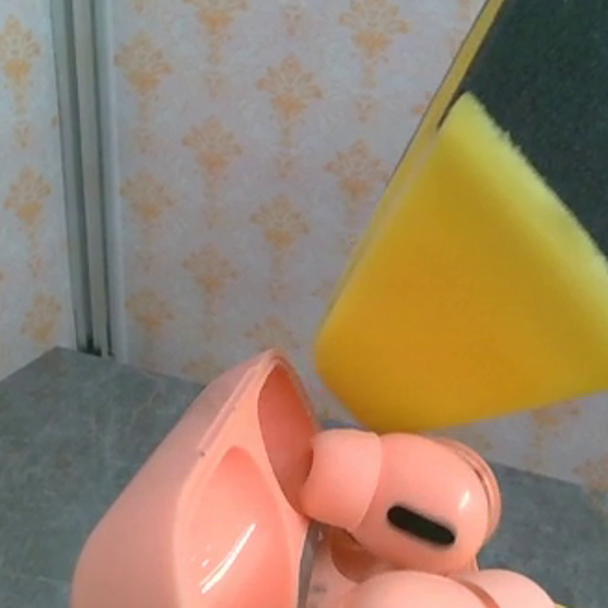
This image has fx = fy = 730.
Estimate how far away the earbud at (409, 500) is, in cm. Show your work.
Actual span ≈ 2.1 cm
Edge pixels: (306, 481), (497, 517)
Span in pixels = √((497 - 306)² + (517 - 481)²) = 194 px
Distance from the camera = focal length × actual span / span in pixels = 730 × 2.1 / 194 = 7.9 cm
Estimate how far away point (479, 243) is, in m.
0.07
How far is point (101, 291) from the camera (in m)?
0.75
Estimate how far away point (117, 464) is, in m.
0.59
